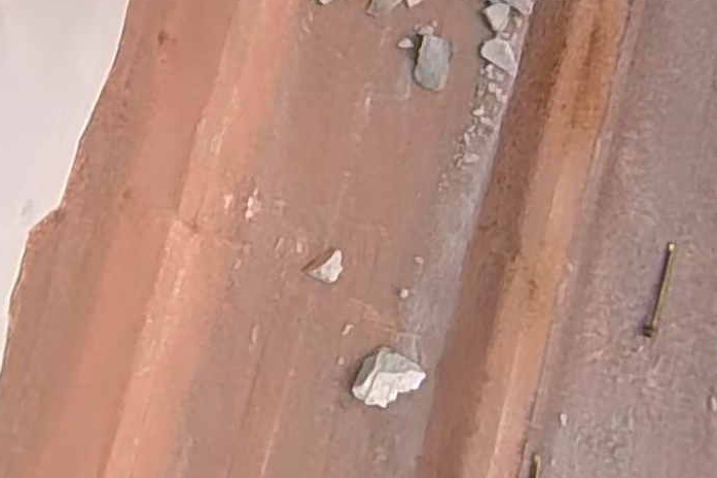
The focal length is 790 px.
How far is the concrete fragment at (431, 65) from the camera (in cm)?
64.2
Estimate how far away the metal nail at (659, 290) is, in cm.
60.7
